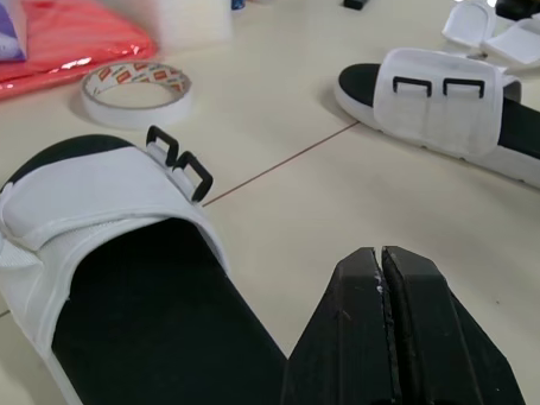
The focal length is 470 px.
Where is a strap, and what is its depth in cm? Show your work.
Pixel: (437, 101)
Endpoints: (375, 89), (501, 115)
Span in the image = √((501 - 375)² + (115 - 89)²) = 129 px
Physical span ≈ 10.1 cm
Distance = focal length · physical span / span in the image = 470 · 10.1 / 129 = 36.8 cm
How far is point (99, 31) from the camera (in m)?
0.429
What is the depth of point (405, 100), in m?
0.373
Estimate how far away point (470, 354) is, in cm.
6.5
